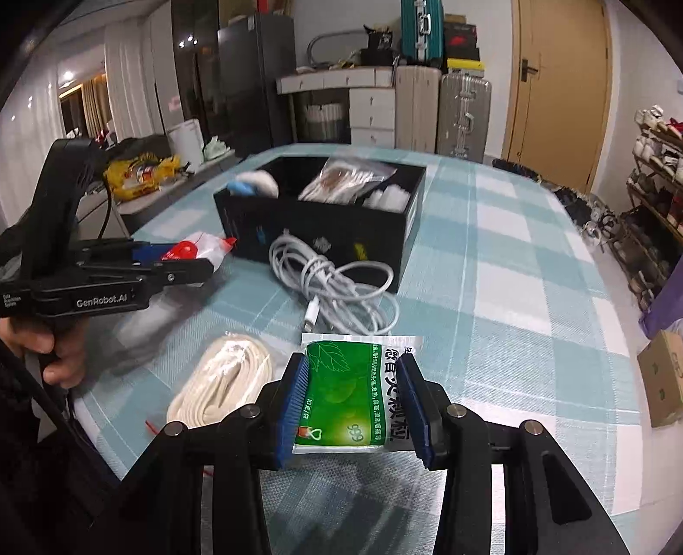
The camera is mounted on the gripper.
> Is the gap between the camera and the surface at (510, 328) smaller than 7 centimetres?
no
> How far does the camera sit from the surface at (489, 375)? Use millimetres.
151
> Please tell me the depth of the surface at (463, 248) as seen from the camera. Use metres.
0.258
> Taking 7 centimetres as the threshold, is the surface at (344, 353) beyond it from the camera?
yes
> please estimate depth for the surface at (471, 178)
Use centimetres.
42.3
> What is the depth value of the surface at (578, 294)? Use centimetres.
19.7
